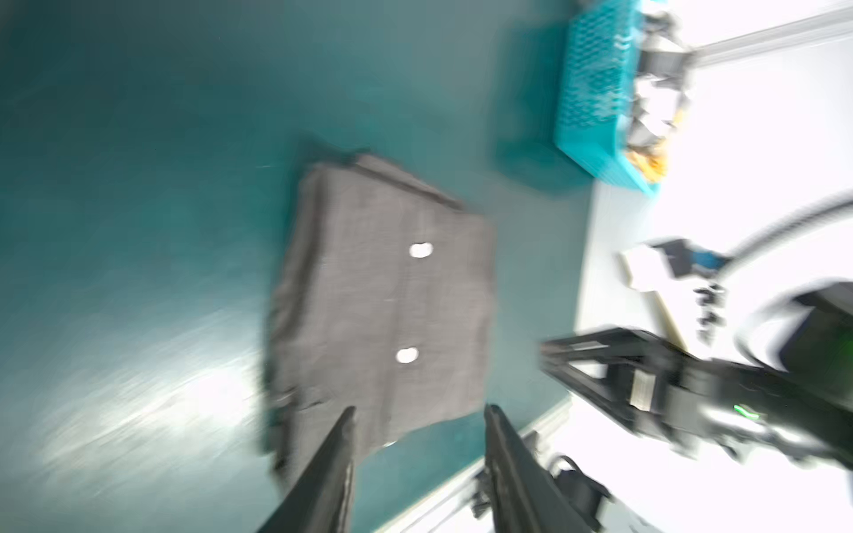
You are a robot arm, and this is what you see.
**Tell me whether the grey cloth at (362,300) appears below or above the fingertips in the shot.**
above

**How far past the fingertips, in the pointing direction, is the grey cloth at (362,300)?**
13.2 cm

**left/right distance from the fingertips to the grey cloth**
4.4 cm to the left

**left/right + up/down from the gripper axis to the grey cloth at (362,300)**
4.4 cm to the left and 4.3 cm down

